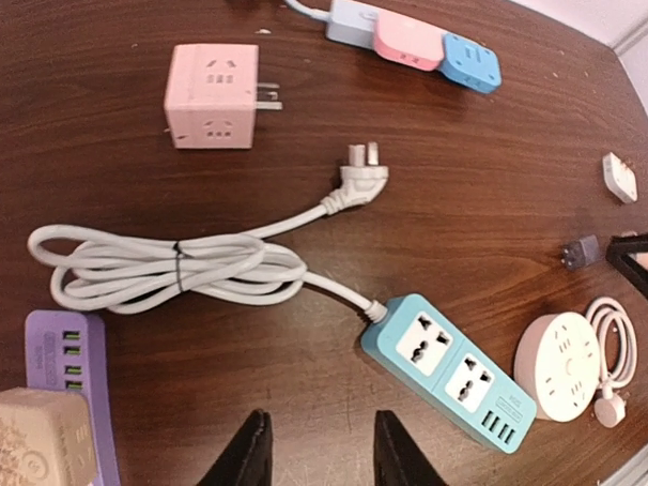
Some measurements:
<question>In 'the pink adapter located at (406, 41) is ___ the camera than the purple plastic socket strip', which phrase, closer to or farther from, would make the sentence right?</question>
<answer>farther from</answer>
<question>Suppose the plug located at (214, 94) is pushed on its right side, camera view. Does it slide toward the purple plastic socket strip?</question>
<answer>yes</answer>
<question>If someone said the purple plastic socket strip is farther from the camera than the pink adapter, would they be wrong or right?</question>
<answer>wrong</answer>
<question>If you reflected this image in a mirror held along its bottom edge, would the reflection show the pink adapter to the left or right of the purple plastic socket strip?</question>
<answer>right</answer>
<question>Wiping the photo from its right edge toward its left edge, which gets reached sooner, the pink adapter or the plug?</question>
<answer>the pink adapter</answer>
